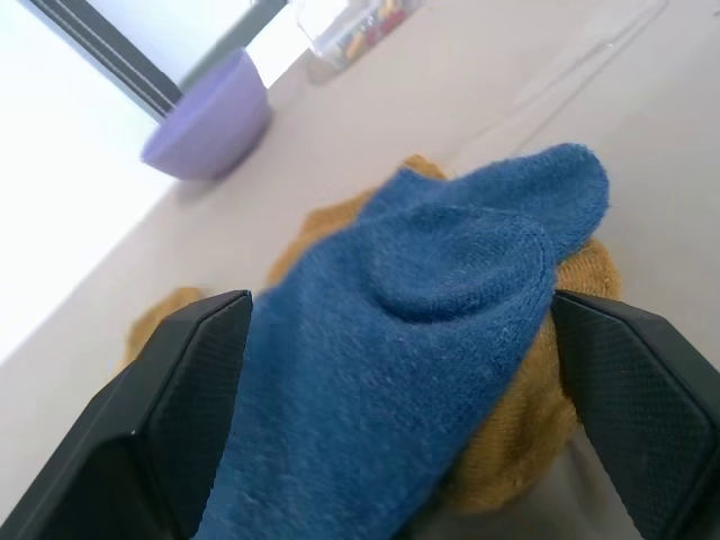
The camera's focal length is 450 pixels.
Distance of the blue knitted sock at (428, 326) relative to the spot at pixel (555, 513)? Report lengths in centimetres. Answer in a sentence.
A string stretched from the spot at pixel (555, 513) to the blue knitted sock at (428, 326) would measure 4.2 centimetres.
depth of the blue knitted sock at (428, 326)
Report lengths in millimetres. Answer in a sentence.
From where the picture was taken, the blue knitted sock at (428, 326) is about 94 millimetres away.
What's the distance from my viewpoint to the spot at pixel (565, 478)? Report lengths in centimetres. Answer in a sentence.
From where the picture was taken, the spot at pixel (565, 478) is about 8.3 centimetres away.
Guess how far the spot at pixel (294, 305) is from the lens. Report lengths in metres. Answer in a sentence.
The distance between the lens and the spot at pixel (294, 305) is 0.122 metres.
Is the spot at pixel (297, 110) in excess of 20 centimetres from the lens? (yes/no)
Yes.
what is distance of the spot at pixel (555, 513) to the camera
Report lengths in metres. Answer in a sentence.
Along the camera's viewing axis, the spot at pixel (555, 513) is 0.082 metres out.
